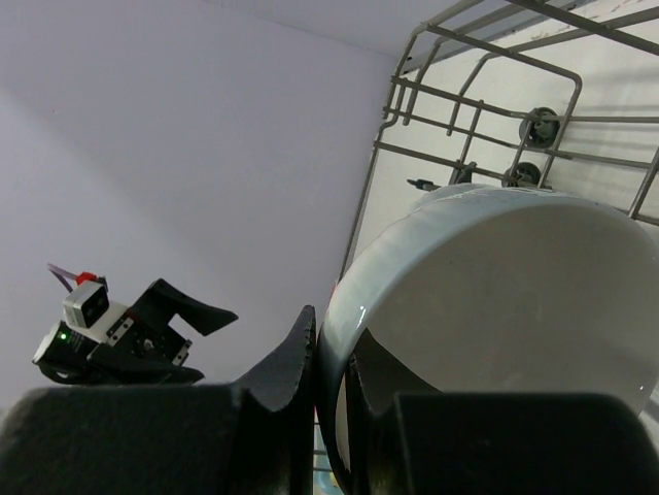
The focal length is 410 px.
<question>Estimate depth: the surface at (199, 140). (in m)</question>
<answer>0.877 metres.</answer>
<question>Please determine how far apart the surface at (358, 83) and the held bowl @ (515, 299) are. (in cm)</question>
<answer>82.8 centimetres.</answer>
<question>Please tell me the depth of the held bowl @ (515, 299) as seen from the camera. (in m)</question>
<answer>0.160 metres.</answer>
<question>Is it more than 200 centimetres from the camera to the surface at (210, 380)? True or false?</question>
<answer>False.</answer>
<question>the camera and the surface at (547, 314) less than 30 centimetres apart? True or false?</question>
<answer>True.</answer>
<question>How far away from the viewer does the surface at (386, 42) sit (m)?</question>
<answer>0.787 metres.</answer>
